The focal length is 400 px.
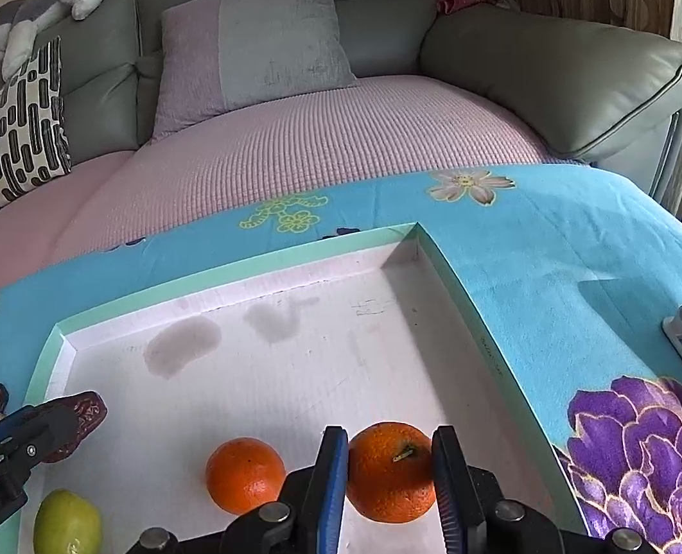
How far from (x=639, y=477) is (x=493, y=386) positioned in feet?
0.287

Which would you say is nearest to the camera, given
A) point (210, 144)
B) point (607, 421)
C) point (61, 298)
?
point (607, 421)

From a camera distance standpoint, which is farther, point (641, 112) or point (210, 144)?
point (210, 144)

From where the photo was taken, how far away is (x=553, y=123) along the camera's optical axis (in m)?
0.418

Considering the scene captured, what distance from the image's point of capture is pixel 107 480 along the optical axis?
17.3 centimetres

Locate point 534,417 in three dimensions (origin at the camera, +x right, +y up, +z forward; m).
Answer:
(0.078, -0.055, 0.138)

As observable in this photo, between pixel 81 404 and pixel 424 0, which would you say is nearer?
pixel 81 404

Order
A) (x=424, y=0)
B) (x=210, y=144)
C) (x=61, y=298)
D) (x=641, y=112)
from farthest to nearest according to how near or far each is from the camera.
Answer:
(x=424, y=0)
(x=210, y=144)
(x=641, y=112)
(x=61, y=298)

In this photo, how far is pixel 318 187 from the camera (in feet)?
1.336

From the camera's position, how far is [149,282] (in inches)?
12.16

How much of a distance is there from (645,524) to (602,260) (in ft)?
0.626

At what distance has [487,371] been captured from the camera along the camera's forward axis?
17.8 cm

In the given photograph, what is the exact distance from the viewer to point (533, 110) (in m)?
0.450

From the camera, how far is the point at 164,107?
66.5 cm

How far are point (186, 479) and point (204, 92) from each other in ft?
2.236

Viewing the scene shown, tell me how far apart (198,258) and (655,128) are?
574 mm

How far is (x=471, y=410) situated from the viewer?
174mm

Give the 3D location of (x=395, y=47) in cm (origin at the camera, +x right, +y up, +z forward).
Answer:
(10.8, 53.2, 78.7)

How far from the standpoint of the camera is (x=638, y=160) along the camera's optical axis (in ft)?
1.362

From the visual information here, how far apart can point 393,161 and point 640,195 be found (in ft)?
0.879

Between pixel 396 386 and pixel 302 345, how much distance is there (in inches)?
2.46

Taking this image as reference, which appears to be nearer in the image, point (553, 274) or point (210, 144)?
point (553, 274)

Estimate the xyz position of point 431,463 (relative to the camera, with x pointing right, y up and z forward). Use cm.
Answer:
(2.8, -5.8, 11.0)
